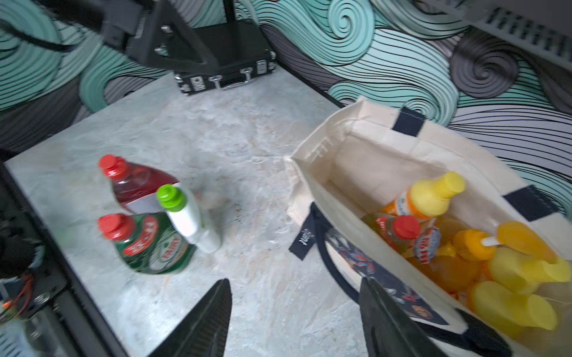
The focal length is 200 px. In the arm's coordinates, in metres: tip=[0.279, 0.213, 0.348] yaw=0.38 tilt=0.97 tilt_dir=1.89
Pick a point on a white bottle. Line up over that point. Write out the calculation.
White bottle: pixel (192, 222)
Spot straight below the gripper: (274, 294)
Error right in the image ~ -0.131 m
Error up in the image ~ 0.086 m
Image right, in the arm's axes = (cos(yaw), sin(yaw)) = (cos(0.38), sin(0.38)) = (0.929, 0.371)
Image up, in the arm's axes = (-sin(yaw), cos(yaw)) = (-0.371, 0.929)
Move = error right * image right + error up * image up = -0.131 * (0.929, 0.371) + 0.086 * (-0.371, 0.929) = (-0.154, 0.031) m
Goal = tip + move = (0.279, 0.213) + (-0.154, 0.031) = (0.125, 0.244) m
Length of the move = sqrt((-0.154)**2 + 0.031**2) = 0.157 m
Lined up before the move (within 0.02 m)? 0.157 >= 0.02, so no
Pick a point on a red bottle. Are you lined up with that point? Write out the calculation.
Red bottle: pixel (136, 185)
Spot straight below the gripper: (274, 294)
Error right in the image ~ -0.220 m
Error up in the image ~ 0.133 m
Image right, in the arm's axes = (cos(yaw), sin(yaw)) = (cos(0.38), sin(0.38)) = (0.929, 0.371)
Image up, in the arm's axes = (-sin(yaw), cos(yaw)) = (-0.371, 0.929)
Move = error right * image right + error up * image up = -0.220 * (0.929, 0.371) + 0.133 * (-0.371, 0.929) = (-0.254, 0.042) m
Goal = tip + move = (0.279, 0.213) + (-0.254, 0.042) = (0.025, 0.255) m
Length of the move = sqrt((-0.254)**2 + 0.042**2) = 0.257 m
Lined up (within 0.02 m)? 0.257 >= 0.02, so no
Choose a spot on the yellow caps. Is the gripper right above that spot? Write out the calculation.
Yellow caps: pixel (433, 192)
Spot straight below the gripper: (274, 294)
Error right in the image ~ 0.206 m
Error up in the image ~ 0.116 m
Image right, in the arm's axes = (cos(yaw), sin(yaw)) = (cos(0.38), sin(0.38)) = (0.929, 0.371)
Image up, in the arm's axes = (-sin(yaw), cos(yaw)) = (-0.371, 0.929)
Move = error right * image right + error up * image up = 0.206 * (0.929, 0.371) + 0.116 * (-0.371, 0.929) = (0.148, 0.184) m
Goal = tip + move = (0.279, 0.213) + (0.148, 0.184) = (0.427, 0.397) m
Length of the move = sqrt(0.148**2 + 0.184**2) = 0.236 m
Lined up (within 0.02 m)? 0.236 >= 0.02, so no
